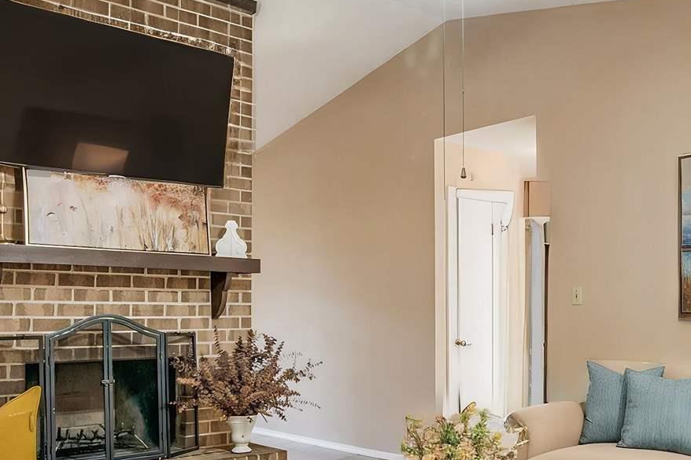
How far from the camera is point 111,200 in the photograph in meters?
4.27

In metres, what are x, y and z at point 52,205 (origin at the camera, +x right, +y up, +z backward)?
(-1.48, 0.10, -4.08)

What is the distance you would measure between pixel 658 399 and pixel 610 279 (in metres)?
0.97

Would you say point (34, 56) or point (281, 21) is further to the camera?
point (281, 21)

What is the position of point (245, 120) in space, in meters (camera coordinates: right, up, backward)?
(-0.60, 0.65, -4.93)

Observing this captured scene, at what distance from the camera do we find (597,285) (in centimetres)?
442

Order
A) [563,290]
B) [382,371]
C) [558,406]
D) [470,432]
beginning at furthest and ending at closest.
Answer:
[382,371]
[563,290]
[558,406]
[470,432]

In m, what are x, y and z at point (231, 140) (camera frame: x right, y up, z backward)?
(-0.68, 0.52, -4.87)

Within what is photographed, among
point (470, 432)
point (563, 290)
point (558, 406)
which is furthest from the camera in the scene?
point (563, 290)

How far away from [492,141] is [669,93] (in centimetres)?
177

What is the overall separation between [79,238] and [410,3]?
2573mm

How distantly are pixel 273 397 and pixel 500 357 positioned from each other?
253 cm

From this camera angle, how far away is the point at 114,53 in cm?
428

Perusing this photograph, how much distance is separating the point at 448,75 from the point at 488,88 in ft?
1.42

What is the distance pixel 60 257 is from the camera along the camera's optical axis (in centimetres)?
391

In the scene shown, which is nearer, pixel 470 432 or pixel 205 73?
pixel 470 432

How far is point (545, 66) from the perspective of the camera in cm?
488

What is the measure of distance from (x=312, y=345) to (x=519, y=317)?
177 cm

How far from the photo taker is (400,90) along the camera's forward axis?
601 centimetres

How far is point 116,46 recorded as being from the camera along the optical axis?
14.1 feet

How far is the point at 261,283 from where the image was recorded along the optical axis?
24.0 feet

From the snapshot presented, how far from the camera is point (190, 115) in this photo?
4.56 meters

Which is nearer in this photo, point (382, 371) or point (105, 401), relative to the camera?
point (105, 401)
